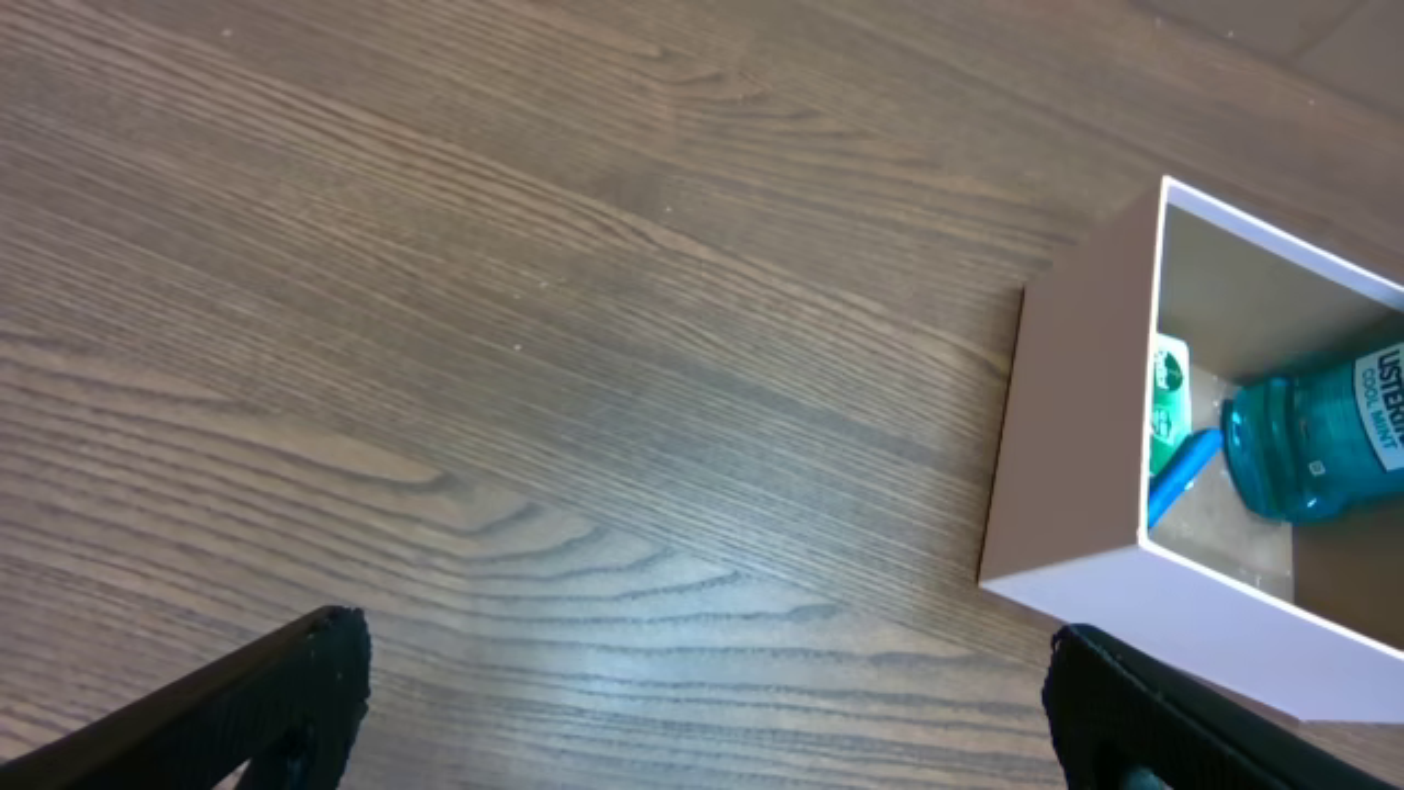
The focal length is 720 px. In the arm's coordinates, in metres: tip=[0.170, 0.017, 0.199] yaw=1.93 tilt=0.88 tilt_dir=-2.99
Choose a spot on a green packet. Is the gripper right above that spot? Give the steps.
Green packet: pixel (1172, 352)
Spot straight below the gripper: (570, 679)
Gap right in the picture ≈ 0.312 m
Gap up in the picture ≈ 0.171 m
Picture right, in the arm's axes = (cos(yaw), sin(yaw)) = (cos(1.93), sin(1.93)) = (-0.352, 0.936)
Picture up, in the arm's axes = (-sin(yaw), cos(yaw)) = (-0.936, -0.352)
Move = gap right * picture right + gap up * picture up = 0.312 * (-0.352, 0.936) + 0.171 * (-0.936, -0.352) = (-0.270, 0.232) m
Target = tip + move = (0.170, 0.017) + (-0.270, 0.232) = (-0.100, 0.249) m
Length of the move = sqrt((-0.270)^2 + 0.232^2) = 0.356 m
Lined up (within 0.02 m)? 0.356 >= 0.02, so no
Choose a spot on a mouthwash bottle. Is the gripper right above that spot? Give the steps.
Mouthwash bottle: pixel (1312, 424)
Spot straight below the gripper: (570, 679)
Gap right in the picture ≈ 0.371 m
Gap up in the picture ≈ 0.127 m
Picture right, in the arm's axes = (cos(yaw), sin(yaw)) = (cos(1.93), sin(1.93)) = (-0.352, 0.936)
Picture up, in the arm's axes = (-sin(yaw), cos(yaw)) = (-0.936, -0.352)
Move = gap right * picture right + gap up * picture up = 0.371 * (-0.352, 0.936) + 0.127 * (-0.936, -0.352) = (-0.249, 0.303) m
Target = tip + move = (0.170, 0.017) + (-0.249, 0.303) = (-0.079, 0.320) m
Length of the move = sqrt((-0.249)^2 + 0.303^2) = 0.392 m
Lined up (within 0.02 m)? 0.392 >= 0.02, so no
